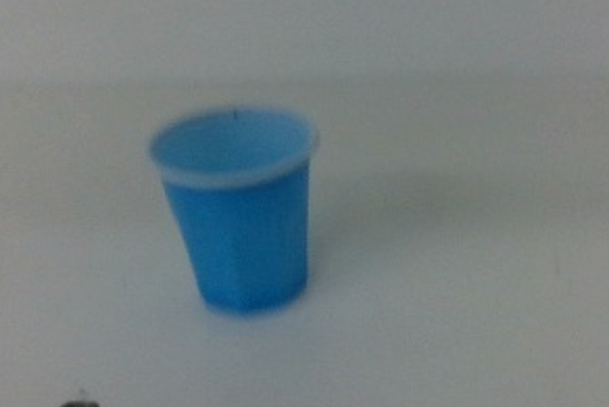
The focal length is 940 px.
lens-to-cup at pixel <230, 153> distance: 0.42 meters
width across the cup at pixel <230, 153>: 0.06 meters
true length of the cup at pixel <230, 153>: 0.09 meters
